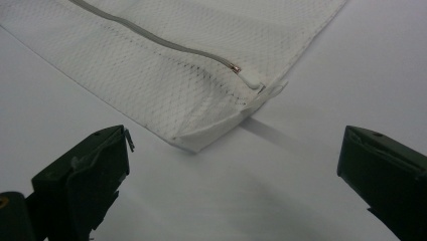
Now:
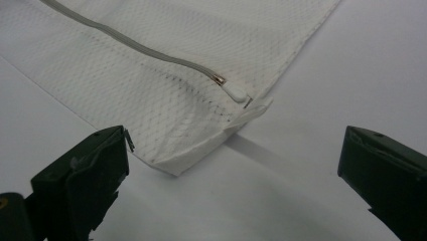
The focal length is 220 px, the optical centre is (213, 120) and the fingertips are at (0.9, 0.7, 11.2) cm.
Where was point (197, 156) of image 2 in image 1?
[217, 133]
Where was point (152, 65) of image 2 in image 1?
[170, 55]
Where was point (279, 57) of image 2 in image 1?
[289, 50]
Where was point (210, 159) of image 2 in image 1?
[227, 138]
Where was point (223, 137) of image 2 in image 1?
[239, 117]
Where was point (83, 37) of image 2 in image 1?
[102, 29]
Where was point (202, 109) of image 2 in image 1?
[220, 93]
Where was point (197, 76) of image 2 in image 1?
[215, 65]
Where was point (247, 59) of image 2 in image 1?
[259, 52]
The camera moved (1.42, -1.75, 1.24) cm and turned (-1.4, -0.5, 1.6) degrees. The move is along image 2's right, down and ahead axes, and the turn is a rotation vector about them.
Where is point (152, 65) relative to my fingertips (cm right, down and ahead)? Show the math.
Same point in image 1: (170, 55)
Lens distortion: small
With the camera's turn undone = (170, 55) rotated by (1.4, 0.5, -1.6) degrees = (170, 50)
Parallax in x = 170 - 152 = 18 px
Pixels from centre = 170 - 213 = -43 px
Depth = (focal length × move right - pixels from centre × move ahead) / parallax = (220 × 1.42 - (-43) × 1.24) / 18 = (312.4 - (-53.32)) / 18 = 365.72 / 18 = 20.3 cm
Right of the camera = (x - centre x) × depth / focal length = (152 - 213) × 20.3 / 220 = -5.6 cm
Down from the camera = (y - centre y) × depth / focal length = (65 - 120) × 20.3 / 220 = -5.1 cm
Offset = (right, down, depth) - fingertips = (-5.6, -5.1, 20.3) - (0.9, 0.7, 11.2) = (-6.5, -5.8, 9.1) cm
Between the fingers? no
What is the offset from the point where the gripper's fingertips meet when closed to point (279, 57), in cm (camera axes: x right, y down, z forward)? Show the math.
Same point in image 1: (289, 50)
Lens distortion: small
With the camera's turn undone = (289, 50) rotated by (1.4, 0.5, -1.6) degrees = (290, 42)
Parallax in y = 42 - 57 = -15 px
Pixels from centre = 42 - 120 = -78 px
Depth = (focal length × move down - pixels from centre × move ahead) / parallax = (220 × (-1.75) - (-78) × 1.24) / (-15) = (-385 - (-96.72)) / (-15) = -288.28 / (-15) = 19.2 cm
Right of the camera = (x - centre x) × depth / focal length = (279 - 213) × 19.2 / 220 = 5.8 cm
Down from the camera = (y - centre y) × depth / focal length = (57 - 120) × 19.2 / 220 = -5.5 cm
Offset = (right, down, depth) - fingertips = (5.8, -5.5, 19.2) - (0.9, 0.7, 11.2) = (4.9, -6.2, 8.0) cm
Between the fingers? no
